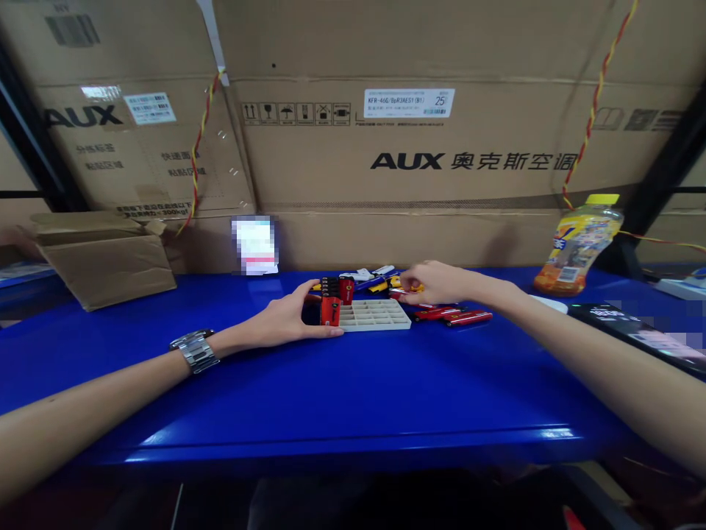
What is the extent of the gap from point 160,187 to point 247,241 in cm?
19.9

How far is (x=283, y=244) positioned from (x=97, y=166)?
367 mm

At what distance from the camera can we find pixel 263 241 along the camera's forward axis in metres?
0.507

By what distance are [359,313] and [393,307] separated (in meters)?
0.058

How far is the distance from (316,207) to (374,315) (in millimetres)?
307

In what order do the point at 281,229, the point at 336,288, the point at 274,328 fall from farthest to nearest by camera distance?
the point at 281,229 > the point at 336,288 > the point at 274,328

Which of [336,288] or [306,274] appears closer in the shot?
[336,288]

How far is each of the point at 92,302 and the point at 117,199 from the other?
256mm

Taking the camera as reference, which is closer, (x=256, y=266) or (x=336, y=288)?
(x=336, y=288)

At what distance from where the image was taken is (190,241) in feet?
1.505

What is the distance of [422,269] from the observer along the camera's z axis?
31.6 cm

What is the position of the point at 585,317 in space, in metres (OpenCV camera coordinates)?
(0.324, 0.097, 0.344)

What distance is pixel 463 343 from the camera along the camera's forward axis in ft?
0.930

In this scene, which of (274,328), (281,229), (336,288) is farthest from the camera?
(281,229)

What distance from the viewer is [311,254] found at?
0.527 metres

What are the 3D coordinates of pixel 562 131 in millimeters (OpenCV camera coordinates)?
(368, -312, 426)

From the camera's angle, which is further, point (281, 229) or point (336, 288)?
point (281, 229)

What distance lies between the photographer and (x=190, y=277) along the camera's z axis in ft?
1.552

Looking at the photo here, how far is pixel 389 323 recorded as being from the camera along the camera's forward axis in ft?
1.024

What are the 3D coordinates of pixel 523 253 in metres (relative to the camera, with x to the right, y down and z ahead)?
(0.401, -0.036, 0.571)

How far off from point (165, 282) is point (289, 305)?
0.972 feet

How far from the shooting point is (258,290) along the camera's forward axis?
486 mm

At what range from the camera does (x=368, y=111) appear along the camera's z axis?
1.239ft
